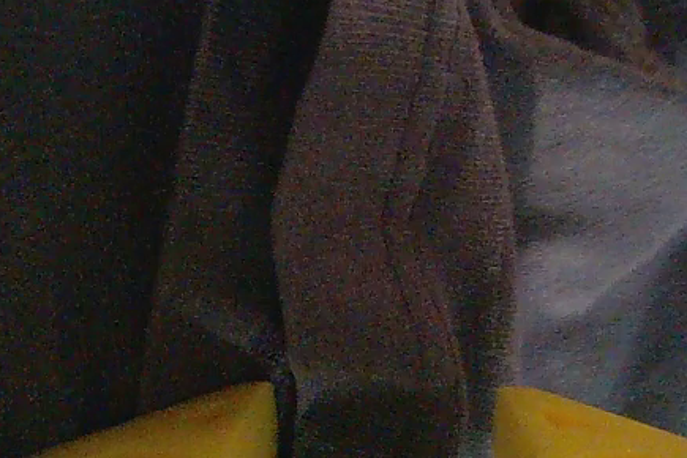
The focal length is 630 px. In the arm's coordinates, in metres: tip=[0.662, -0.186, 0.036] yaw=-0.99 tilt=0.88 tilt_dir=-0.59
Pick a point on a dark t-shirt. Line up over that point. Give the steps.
Dark t-shirt: at (394, 201)
Where the gripper would land: (383, 414)
Gap right in the image ~ 0.001 m
Gap up in the image ~ 0.033 m
Image right, in the arm's axes = (cos(yaw), sin(yaw)) = (cos(-0.99), sin(-0.99)) = (0.549, -0.836)
Image up, in the arm's axes = (-sin(yaw), cos(yaw)) = (0.836, 0.549)
Move = gap right * image right + gap up * image up = 0.001 * (0.549, -0.836) + 0.033 * (0.836, 0.549) = (0.028, 0.017) m
Goal = tip + move = (0.662, -0.186) + (0.028, 0.017) = (0.690, -0.169) m
Length of the move = sqrt(0.028**2 + 0.017**2) = 0.033 m
Lined up to begin with (within 0.02 m)? 0.033 >= 0.02, so no
